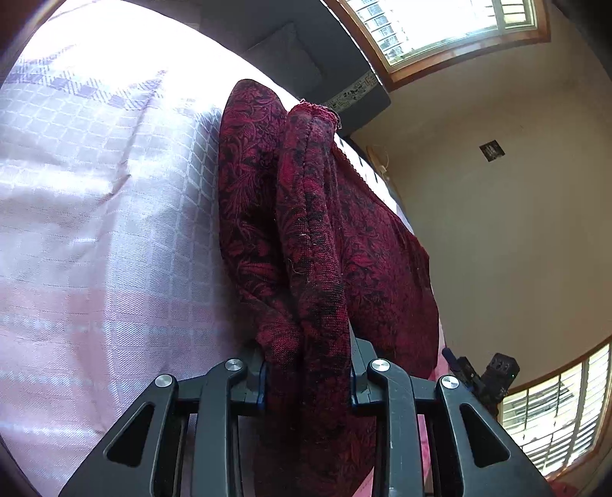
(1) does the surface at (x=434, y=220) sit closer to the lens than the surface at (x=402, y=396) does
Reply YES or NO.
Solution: NO
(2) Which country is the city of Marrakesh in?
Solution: Marrakesh is in Morocco.
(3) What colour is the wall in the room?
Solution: Beige
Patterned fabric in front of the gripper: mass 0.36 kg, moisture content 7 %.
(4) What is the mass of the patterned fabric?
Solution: The patterned fabric has a mass of 0.36 kg.
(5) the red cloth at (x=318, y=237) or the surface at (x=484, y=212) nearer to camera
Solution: The red cloth at (x=318, y=237)
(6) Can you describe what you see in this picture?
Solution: A black gripper is at a folded dark red patterned cloth on a pale checked sheet, with a grey padded piece of furniture, a beige wall and bright windows behind.
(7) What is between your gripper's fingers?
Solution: A dark red patterned cloth
